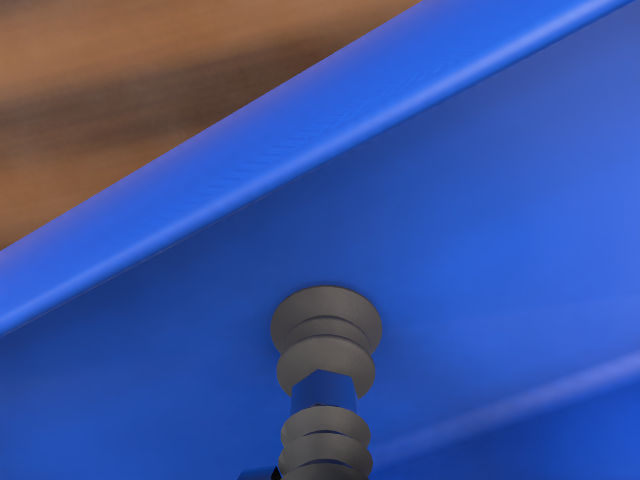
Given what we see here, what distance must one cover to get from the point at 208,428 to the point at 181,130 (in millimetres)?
117

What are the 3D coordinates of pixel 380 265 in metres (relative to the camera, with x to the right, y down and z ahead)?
(0.013, 0.005, 0.113)

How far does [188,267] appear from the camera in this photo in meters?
0.114

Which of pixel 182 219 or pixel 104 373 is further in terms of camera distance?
pixel 104 373

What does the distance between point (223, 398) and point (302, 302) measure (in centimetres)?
3.8

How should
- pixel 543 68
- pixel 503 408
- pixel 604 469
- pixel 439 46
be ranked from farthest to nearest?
pixel 503 408
pixel 604 469
pixel 543 68
pixel 439 46

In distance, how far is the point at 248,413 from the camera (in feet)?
0.449

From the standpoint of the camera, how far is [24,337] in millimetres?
125

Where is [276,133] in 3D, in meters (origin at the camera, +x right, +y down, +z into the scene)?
(-0.006, -0.014, 0.069)

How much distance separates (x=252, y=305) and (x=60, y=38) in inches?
5.35

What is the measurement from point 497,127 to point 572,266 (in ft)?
0.119

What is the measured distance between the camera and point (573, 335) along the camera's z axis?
0.400ft

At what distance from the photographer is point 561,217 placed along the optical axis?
0.106 m

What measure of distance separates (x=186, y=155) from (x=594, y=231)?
8.0 cm

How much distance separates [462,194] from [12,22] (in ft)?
0.566

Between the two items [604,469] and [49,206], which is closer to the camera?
[604,469]

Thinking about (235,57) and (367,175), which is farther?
(235,57)

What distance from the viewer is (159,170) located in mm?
89

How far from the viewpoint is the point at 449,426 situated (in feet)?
0.449

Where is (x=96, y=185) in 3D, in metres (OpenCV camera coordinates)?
(-0.091, -0.022, 0.221)

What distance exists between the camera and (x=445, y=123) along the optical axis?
3.81 inches

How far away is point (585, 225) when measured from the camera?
0.107 m

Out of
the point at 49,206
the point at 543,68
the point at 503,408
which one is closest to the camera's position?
the point at 543,68
